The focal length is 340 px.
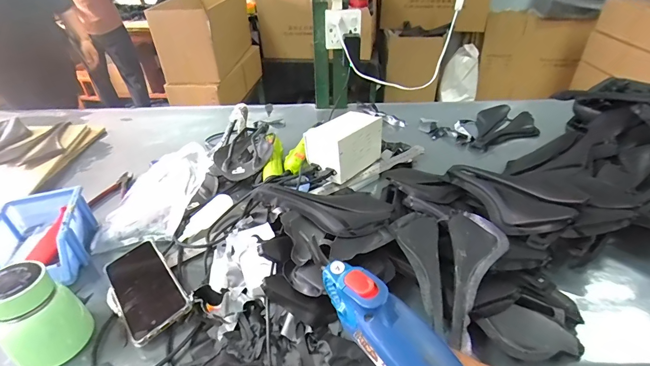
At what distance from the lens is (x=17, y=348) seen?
1.288ft

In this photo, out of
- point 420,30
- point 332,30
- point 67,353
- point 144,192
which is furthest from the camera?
point 420,30

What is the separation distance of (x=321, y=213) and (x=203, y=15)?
61.10 inches

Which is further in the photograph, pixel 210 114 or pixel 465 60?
pixel 465 60

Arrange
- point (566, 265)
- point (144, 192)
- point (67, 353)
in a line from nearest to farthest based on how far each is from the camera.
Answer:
point (67, 353) < point (566, 265) < point (144, 192)

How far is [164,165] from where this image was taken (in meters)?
0.569

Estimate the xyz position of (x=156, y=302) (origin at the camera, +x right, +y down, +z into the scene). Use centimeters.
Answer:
(-22.6, 16.1, 46.3)

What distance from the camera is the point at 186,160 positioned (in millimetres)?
566

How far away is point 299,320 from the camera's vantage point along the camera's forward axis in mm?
447

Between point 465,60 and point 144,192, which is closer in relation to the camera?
point 144,192

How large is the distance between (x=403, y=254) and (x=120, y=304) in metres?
0.396

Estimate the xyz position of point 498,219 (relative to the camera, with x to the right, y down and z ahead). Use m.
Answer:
(0.288, 0.061, 0.572)

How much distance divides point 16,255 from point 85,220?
4.08 inches

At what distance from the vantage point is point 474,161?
818 mm

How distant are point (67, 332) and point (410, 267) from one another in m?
0.449

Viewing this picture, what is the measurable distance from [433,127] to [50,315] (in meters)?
0.828

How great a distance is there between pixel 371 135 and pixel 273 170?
0.213 m

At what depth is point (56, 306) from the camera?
41.4 cm

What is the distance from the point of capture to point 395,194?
0.657m

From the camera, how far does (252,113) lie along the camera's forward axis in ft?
3.294

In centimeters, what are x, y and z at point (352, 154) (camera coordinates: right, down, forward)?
(5.5, -5.7, 69.4)

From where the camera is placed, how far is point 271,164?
0.698 m

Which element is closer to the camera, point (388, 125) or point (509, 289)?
point (509, 289)
